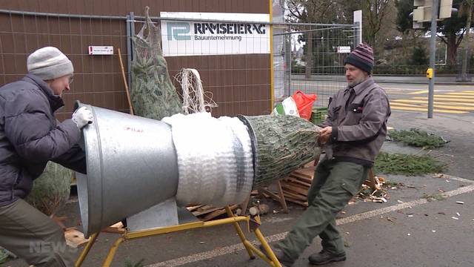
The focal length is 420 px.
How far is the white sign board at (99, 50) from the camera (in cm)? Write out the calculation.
Opposite edges: (88, 50), (113, 50)
Physical span ≈ 32.2 cm
Span in pixels = 113 − 88 = 25 px
Depth = focal length × physical span ÷ span in pixels = 420 × 32.2 ÷ 25 = 541.0 cm
